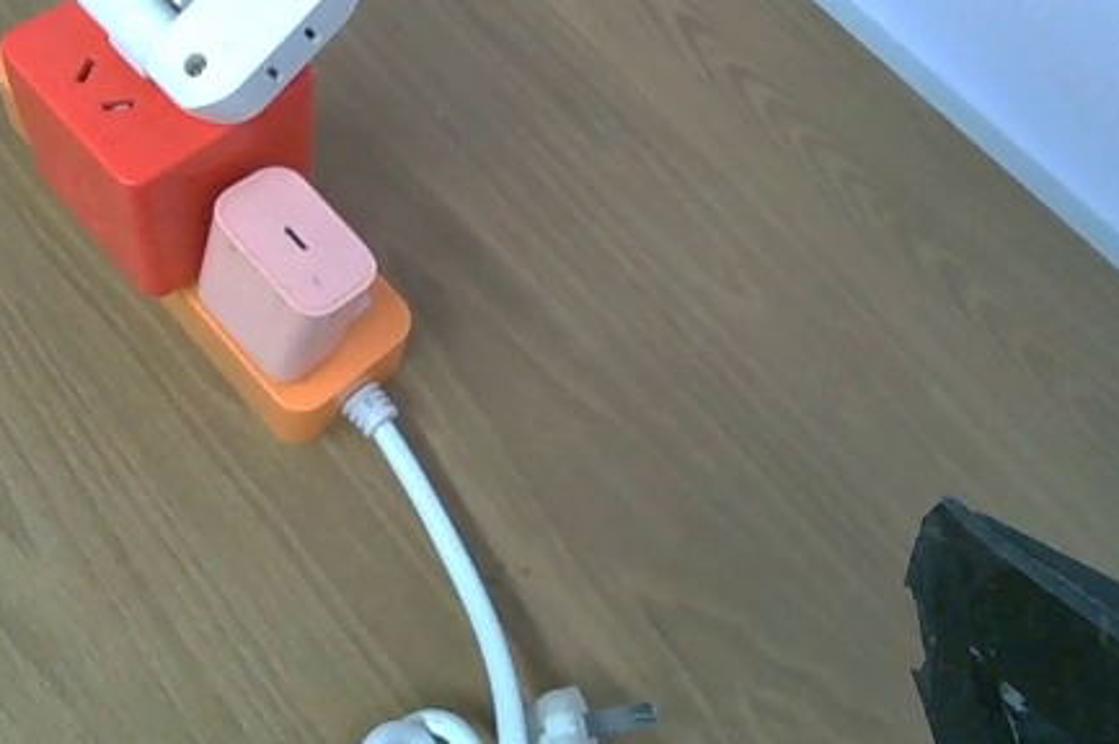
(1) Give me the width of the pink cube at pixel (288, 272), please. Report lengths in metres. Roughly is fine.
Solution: 0.05 metres.
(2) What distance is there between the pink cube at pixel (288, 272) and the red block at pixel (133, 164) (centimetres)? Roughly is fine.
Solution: 5 centimetres.
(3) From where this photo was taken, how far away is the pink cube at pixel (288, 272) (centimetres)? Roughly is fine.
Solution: 25 centimetres.
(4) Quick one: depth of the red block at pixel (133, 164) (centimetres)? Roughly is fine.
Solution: 24 centimetres.
